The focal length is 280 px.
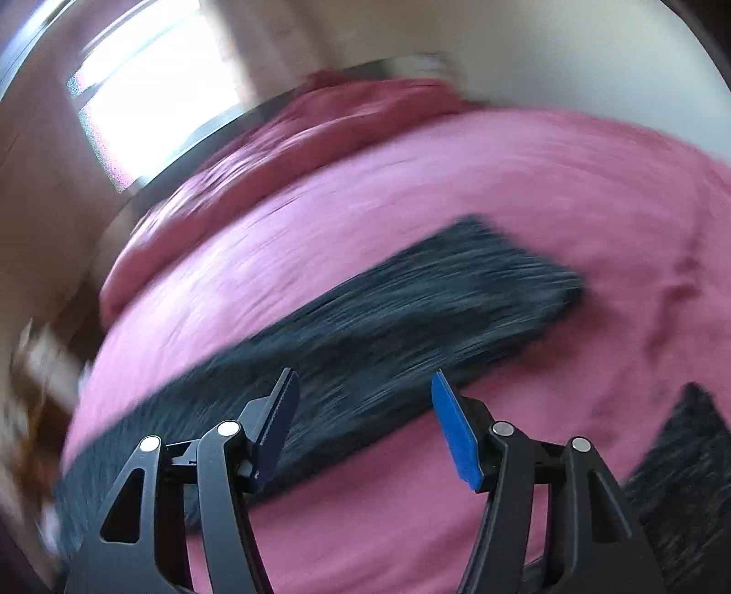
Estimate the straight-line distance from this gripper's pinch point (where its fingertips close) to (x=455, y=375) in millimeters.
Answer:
58

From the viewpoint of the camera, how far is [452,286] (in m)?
0.199

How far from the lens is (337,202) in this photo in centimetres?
47.7

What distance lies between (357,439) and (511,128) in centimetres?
70.1

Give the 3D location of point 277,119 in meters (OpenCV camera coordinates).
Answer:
(-0.443, -0.931, 1.143)

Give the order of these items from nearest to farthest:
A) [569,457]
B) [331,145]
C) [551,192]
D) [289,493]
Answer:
[569,457], [289,493], [551,192], [331,145]

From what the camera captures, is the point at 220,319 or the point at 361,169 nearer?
the point at 220,319

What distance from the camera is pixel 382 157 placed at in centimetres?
63.0

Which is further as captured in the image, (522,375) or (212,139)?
(212,139)

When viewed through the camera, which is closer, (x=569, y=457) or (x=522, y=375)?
(x=569, y=457)

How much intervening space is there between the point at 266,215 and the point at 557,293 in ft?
2.066

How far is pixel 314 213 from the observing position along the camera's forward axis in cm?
48.5

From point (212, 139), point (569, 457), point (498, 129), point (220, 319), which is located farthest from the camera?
point (212, 139)

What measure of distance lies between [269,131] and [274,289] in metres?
1.176

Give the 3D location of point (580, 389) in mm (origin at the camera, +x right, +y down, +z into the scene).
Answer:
(123, 48, 122)

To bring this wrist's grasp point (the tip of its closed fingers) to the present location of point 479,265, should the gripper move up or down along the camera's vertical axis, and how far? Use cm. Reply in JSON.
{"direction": "up", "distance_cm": 6.7}

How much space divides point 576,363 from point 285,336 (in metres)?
0.220

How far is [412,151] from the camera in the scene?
57.8 cm

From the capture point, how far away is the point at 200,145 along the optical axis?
1.230 meters

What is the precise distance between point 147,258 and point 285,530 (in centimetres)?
100.9

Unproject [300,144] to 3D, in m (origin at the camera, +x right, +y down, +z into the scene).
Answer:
(-0.214, -0.533, 0.811)

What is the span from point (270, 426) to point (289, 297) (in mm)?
237

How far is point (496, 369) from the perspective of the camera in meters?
0.156

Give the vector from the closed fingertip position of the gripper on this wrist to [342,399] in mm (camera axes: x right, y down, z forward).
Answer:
(-15, 20, 35)

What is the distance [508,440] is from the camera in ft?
0.216

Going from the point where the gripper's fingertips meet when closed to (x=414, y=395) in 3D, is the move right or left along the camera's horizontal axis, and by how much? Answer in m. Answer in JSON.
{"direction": "right", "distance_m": 0.027}

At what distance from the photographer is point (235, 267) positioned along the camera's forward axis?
45.4 cm
